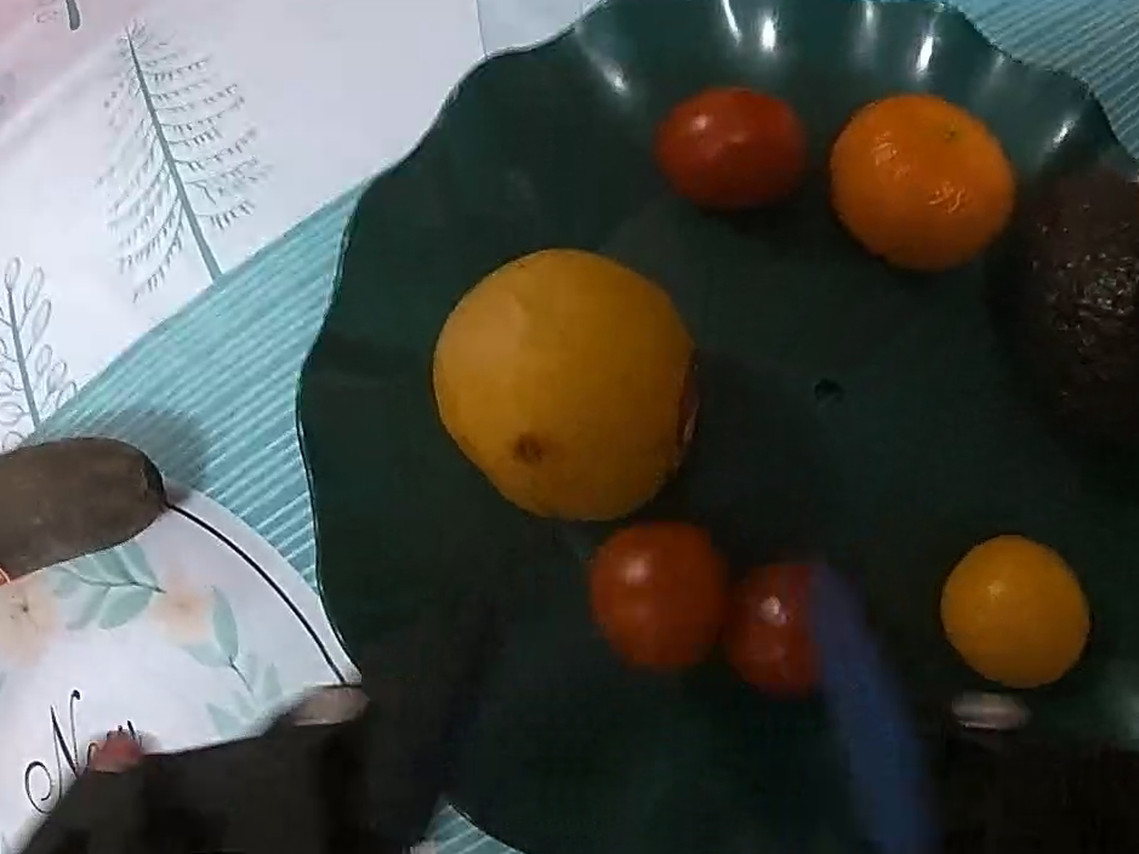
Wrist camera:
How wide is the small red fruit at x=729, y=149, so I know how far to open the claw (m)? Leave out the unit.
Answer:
0.036
